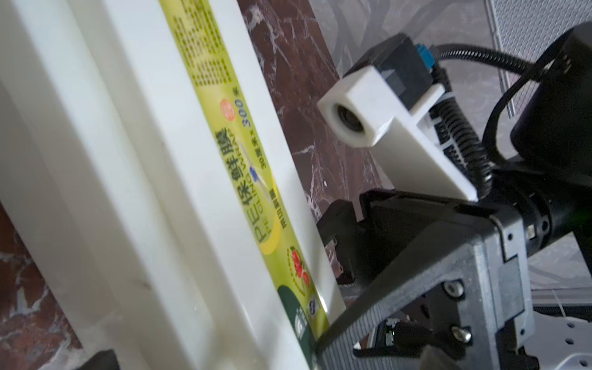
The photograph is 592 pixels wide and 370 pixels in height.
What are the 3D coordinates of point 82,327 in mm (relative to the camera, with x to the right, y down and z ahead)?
(-97, 60, 126)

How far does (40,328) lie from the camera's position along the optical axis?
0.397 feet

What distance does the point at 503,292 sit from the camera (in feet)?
0.463

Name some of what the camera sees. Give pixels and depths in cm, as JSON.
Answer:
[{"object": "closed dispenser", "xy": [60, 103], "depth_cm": 7.4}]

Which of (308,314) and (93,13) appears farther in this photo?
(308,314)

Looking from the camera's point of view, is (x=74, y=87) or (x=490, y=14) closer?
(x=74, y=87)

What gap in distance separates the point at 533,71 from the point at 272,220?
0.169 meters

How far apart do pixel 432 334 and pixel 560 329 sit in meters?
0.275

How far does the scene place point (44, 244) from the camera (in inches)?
4.47

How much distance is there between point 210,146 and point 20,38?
5.5 centimetres

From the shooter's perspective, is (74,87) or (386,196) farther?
(386,196)

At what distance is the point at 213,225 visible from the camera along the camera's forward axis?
3.73 inches

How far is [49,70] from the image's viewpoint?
0.237 ft

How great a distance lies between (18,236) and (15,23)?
0.309 feet

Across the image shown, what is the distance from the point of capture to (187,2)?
104 millimetres

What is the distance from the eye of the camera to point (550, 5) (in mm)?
457

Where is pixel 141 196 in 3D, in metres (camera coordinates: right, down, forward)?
(-0.047, 0.003, 0.086)

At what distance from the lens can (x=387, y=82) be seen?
151mm
